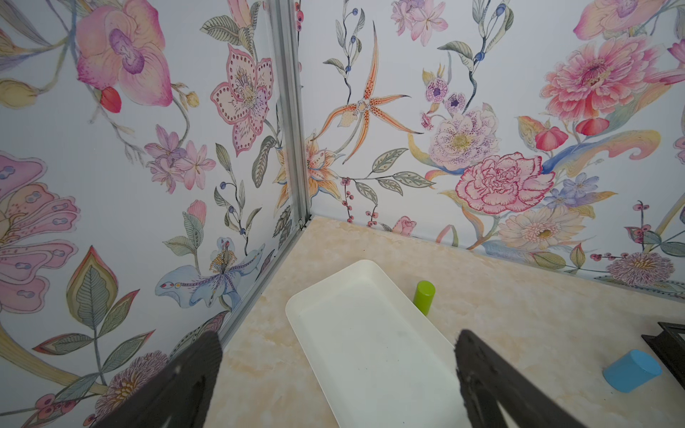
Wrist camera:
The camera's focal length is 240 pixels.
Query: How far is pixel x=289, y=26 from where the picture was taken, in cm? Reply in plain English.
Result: Along the camera's viewing axis, pixel x=289, y=26 is 44.2 centimeters out.
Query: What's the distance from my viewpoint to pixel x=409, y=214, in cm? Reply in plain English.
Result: The estimated depth of pixel x=409, y=214 from the camera is 58.7 centimeters.
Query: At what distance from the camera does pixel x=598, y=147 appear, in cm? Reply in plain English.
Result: From where the picture was taken, pixel x=598, y=147 is about 39.9 centimeters away.
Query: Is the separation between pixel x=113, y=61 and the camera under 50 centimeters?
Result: Yes.
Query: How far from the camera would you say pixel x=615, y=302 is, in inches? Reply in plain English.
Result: From where the picture was taken, pixel x=615, y=302 is about 17.7 inches away.
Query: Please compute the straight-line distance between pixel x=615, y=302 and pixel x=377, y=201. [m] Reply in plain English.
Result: Between pixel x=615, y=302 and pixel x=377, y=201, the distance is 0.484 meters.
